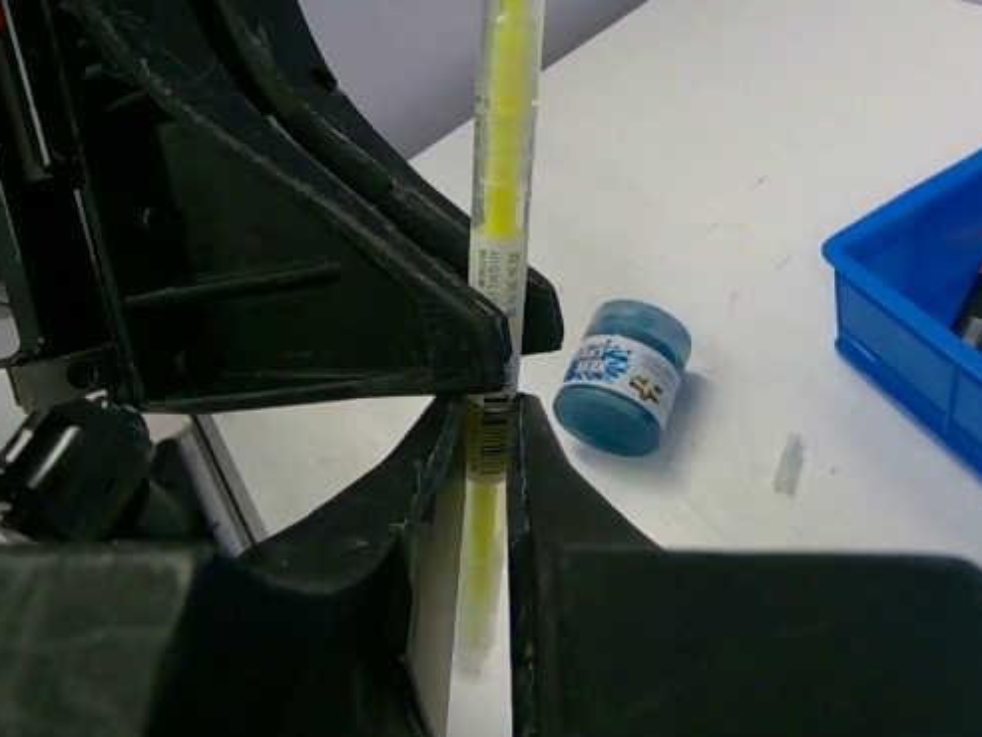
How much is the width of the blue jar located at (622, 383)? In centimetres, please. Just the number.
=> 6.2
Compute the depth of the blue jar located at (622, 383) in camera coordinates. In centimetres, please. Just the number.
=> 42.6
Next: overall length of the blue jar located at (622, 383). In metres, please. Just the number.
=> 0.090
